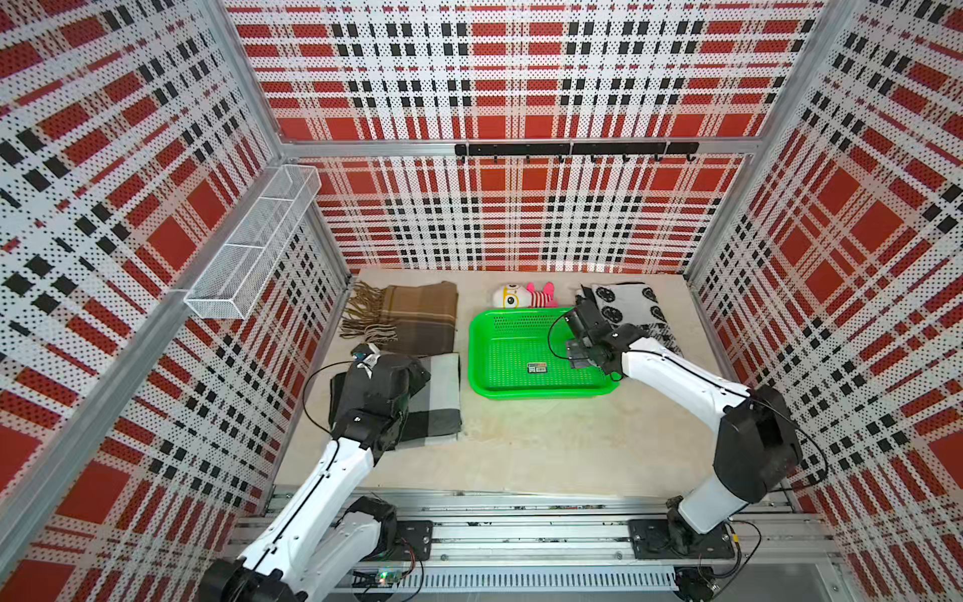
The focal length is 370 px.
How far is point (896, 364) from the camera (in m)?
0.628
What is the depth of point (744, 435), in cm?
43.8
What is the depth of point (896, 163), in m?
0.626
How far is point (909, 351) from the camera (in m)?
0.608
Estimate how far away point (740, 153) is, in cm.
95.0
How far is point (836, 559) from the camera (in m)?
0.735
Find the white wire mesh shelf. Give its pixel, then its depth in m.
(220, 290), 0.690 m
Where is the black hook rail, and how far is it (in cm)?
(558, 150), 90.3 cm
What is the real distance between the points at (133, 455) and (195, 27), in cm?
76.0
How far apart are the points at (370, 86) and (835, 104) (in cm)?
97.2
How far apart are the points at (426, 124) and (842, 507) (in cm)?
121.3
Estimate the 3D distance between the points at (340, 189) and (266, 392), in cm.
56.4
